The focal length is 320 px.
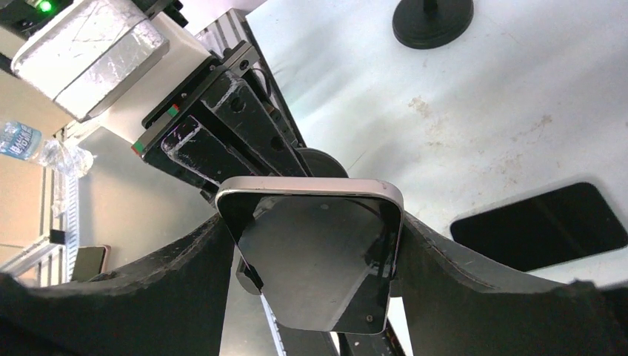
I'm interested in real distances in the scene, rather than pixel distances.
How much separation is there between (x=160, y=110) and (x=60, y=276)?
63.4 centimetres

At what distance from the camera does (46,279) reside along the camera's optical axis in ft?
1.979

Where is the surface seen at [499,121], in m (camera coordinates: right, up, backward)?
(0.221, 0.069, -0.383)

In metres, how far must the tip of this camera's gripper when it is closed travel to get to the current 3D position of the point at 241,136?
0.057

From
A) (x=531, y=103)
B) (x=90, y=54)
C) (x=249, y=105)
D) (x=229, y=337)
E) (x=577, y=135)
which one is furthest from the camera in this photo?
(x=229, y=337)

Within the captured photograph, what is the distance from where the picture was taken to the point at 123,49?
108 mm

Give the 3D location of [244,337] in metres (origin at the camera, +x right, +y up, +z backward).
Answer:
(-0.093, -0.204, -0.408)

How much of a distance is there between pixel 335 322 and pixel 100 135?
2.457 ft

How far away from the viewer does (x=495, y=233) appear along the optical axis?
33.8cm

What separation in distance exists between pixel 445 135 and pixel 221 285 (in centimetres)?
35.9

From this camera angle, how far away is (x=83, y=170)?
0.672 meters

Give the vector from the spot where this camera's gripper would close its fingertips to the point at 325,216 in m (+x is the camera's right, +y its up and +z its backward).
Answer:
(0.004, 0.003, 0.026)

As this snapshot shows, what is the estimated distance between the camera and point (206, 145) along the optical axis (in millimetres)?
157

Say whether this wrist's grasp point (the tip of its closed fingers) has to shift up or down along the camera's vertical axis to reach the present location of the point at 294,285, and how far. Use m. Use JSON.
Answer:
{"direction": "down", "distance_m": 0.033}

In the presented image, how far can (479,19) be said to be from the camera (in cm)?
44.1

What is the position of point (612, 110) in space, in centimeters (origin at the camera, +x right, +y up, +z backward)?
(32.0, 7.4, -34.0)

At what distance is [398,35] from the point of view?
0.476 meters

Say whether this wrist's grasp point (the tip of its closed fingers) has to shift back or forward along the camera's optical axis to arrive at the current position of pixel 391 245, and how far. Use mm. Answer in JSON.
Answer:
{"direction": "back", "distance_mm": 21}

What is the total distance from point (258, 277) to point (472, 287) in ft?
0.348

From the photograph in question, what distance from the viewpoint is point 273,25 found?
1.988ft

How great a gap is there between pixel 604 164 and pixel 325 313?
1.134 ft

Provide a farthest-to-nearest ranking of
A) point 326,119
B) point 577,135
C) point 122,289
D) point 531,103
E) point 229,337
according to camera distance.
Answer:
1. point 326,119
2. point 229,337
3. point 531,103
4. point 577,135
5. point 122,289

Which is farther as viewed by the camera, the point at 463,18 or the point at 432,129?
the point at 463,18

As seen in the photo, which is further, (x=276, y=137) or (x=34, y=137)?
(x=34, y=137)

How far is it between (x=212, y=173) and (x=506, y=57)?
0.413 metres

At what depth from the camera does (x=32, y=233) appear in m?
0.675

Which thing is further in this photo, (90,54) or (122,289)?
(90,54)
